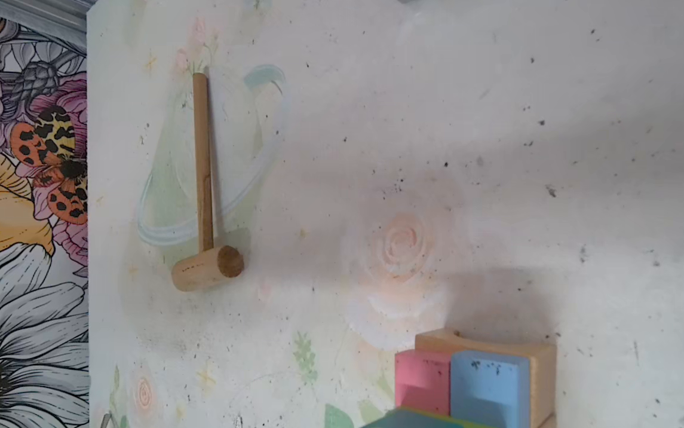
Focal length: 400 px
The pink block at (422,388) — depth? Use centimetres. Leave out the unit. 16.6
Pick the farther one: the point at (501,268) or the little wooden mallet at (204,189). little wooden mallet at (204,189)
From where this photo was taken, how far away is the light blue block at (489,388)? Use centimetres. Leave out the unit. 14.5
